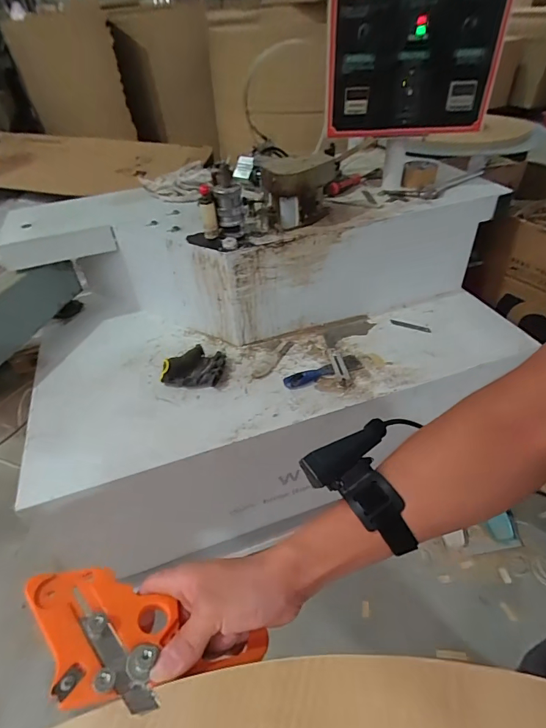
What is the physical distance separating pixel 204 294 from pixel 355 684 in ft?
2.483

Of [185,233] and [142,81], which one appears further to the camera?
[142,81]

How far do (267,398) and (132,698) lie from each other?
57.8 cm

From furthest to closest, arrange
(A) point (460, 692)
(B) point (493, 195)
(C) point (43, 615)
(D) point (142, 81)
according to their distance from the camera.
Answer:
(D) point (142, 81) > (B) point (493, 195) > (C) point (43, 615) > (A) point (460, 692)

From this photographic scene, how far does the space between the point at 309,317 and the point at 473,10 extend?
0.658m

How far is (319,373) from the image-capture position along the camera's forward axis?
864 mm

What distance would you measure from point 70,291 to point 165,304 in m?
0.268

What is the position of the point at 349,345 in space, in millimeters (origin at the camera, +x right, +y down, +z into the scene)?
(172, -42, 923)

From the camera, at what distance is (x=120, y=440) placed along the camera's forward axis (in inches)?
30.92

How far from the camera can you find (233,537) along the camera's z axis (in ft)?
3.121

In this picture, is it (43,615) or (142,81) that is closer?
(43,615)

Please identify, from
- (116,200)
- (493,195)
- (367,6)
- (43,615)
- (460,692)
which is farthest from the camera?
(116,200)

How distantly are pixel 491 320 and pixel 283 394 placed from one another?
21.51 inches

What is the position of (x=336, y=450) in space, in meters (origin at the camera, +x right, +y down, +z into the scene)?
(0.056, 0.076, 0.358)

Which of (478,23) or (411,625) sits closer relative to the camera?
(478,23)

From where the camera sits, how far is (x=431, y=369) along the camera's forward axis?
2.829 feet

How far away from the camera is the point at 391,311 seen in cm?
102.0

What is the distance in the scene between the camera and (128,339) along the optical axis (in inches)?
39.77

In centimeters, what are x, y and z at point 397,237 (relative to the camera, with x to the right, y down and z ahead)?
(28.0, -28.4, 91.4)

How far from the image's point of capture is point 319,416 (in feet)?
2.605

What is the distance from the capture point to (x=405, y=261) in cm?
96.8

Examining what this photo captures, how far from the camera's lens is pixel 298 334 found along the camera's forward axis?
3.184ft

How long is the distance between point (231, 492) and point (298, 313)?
0.432m
